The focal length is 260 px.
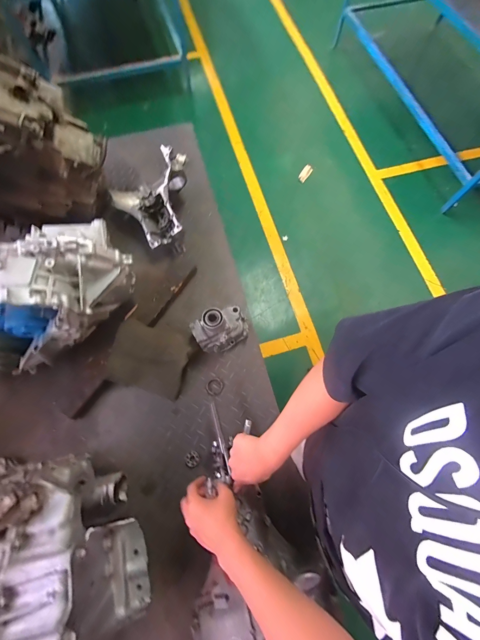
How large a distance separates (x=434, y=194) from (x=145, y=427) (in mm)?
2306

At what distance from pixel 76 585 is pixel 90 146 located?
1112 mm

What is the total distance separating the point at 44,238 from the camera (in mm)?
621

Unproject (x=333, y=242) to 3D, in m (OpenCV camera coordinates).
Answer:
(0.641, -0.537, 1.821)

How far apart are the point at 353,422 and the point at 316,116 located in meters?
2.445

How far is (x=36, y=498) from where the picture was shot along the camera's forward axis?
0.491 meters

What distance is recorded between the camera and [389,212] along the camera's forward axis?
184.9 centimetres

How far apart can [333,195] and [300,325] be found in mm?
1020

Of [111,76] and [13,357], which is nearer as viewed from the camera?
[13,357]

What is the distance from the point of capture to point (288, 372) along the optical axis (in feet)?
5.079

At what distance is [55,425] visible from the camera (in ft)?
2.579

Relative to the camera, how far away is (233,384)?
2.752 feet

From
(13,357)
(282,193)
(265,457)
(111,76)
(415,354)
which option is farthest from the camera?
(111,76)

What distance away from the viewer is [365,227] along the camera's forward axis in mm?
1822

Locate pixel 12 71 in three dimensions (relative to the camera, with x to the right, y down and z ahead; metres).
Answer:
(-0.647, -0.707, 0.751)

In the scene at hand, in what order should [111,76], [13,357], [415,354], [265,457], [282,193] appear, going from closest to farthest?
[415,354]
[265,457]
[13,357]
[282,193]
[111,76]

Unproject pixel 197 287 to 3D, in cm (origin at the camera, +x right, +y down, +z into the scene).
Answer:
(-14.9, -11.6, 93.1)

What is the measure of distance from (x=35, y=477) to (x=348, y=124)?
265.8 centimetres

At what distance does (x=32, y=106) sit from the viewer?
726 millimetres

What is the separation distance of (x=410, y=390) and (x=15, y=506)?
0.676 meters

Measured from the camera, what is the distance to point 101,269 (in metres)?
0.687

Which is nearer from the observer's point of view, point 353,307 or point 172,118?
point 353,307
